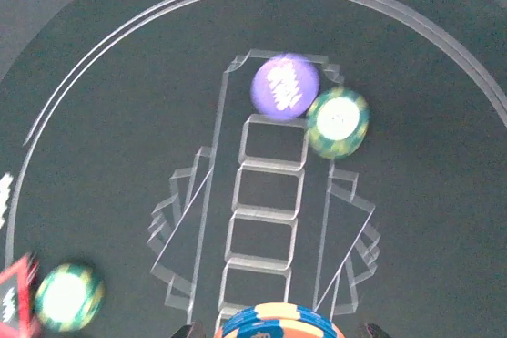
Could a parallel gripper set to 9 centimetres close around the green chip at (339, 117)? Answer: Yes
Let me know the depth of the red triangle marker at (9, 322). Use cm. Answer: The camera sees the red triangle marker at (9, 322) at a depth of 25.1 centimetres.
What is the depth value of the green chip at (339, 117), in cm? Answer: Along the camera's viewing axis, the green chip at (339, 117) is 23.9 centimetres out.
